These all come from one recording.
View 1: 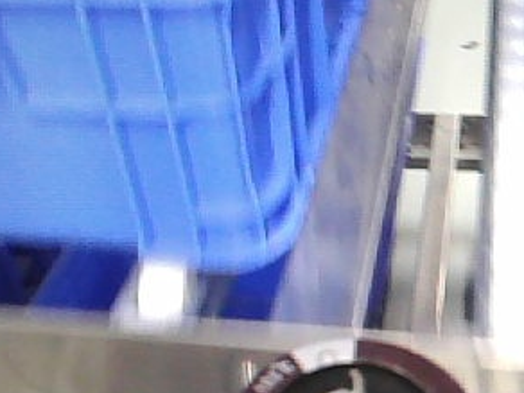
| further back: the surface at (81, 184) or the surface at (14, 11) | the surface at (81, 184) |
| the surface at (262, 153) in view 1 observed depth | 0.40m |
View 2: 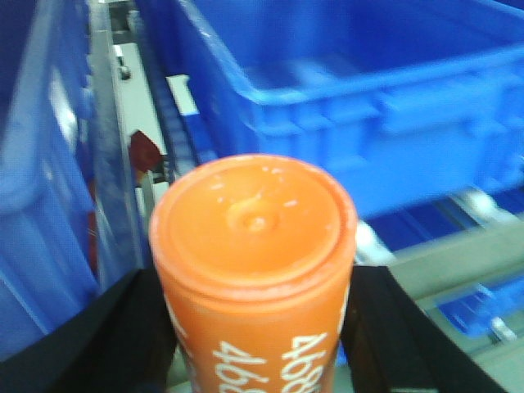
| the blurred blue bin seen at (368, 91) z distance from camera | 0.33m |
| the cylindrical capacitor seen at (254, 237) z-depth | 0.09m |
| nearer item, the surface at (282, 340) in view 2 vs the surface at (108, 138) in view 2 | the surface at (282, 340) in view 2 |
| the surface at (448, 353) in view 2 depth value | 0.08m |
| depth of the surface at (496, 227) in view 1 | 0.42m |
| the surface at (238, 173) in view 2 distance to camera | 0.10m |
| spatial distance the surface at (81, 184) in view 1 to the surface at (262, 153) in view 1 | 0.09m |
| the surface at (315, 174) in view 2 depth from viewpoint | 0.10m |
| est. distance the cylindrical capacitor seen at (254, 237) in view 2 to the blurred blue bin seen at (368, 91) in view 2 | 0.27m |
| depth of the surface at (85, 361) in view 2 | 0.07m |
